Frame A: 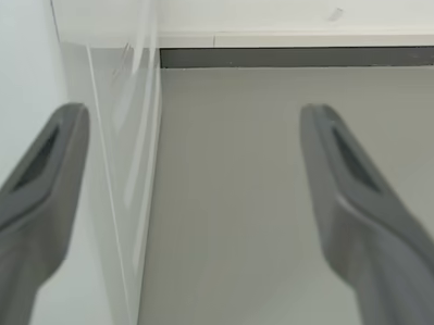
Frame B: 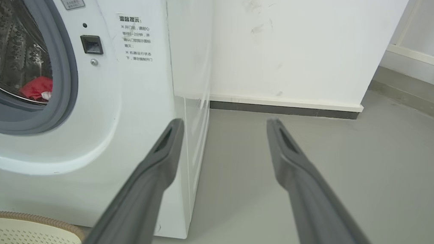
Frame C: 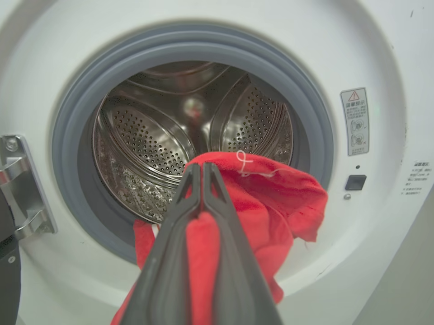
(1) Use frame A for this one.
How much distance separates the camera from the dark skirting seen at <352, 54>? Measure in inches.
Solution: 38.1 in.
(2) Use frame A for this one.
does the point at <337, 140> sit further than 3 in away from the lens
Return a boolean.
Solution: True
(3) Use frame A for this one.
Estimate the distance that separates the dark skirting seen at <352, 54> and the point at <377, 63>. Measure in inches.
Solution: 1.9 in.
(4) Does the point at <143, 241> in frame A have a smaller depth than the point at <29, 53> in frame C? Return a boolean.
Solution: False
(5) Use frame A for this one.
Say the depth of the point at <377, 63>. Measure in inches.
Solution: 38.5 in.
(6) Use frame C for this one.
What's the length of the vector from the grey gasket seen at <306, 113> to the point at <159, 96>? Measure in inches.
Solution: 17.3 in.
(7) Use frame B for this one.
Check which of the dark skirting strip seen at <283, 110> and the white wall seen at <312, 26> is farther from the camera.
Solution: The dark skirting strip.
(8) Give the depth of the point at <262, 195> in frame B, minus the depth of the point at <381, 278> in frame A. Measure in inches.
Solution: 22.2 in.
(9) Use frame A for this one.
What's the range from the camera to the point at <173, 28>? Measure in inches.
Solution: 37.0 in.
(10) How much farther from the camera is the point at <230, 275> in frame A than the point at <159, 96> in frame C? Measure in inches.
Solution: 3.8 in.
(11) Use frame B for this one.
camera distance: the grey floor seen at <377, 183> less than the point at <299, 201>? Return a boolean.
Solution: False
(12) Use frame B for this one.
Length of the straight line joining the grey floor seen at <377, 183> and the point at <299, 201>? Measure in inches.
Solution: 31.6 in.
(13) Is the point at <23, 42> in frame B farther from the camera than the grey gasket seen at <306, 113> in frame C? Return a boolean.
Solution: True
